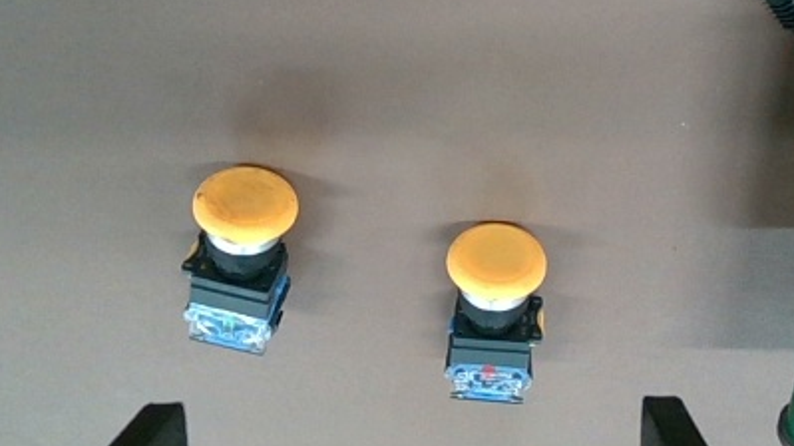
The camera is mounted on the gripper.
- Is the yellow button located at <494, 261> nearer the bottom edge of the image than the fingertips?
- No.
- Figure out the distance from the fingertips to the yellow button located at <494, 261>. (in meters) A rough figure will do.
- It's 0.14 meters.
